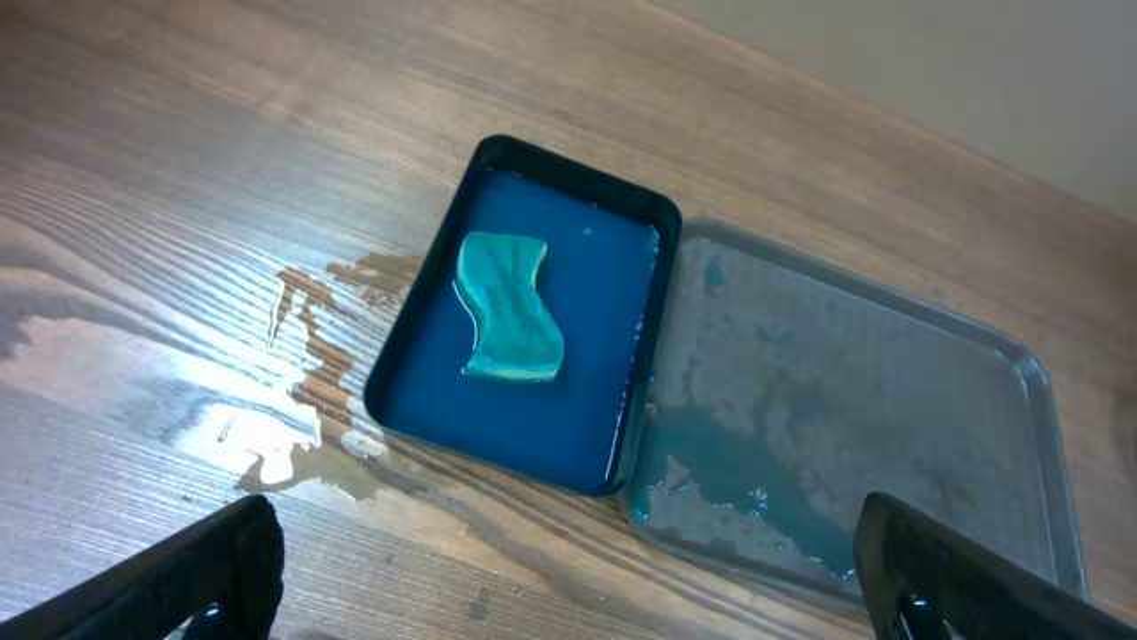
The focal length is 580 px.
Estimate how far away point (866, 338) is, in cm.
54.1
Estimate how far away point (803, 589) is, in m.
0.42
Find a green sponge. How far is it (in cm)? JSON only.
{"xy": [519, 340], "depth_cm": 42.1}
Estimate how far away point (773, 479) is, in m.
0.46
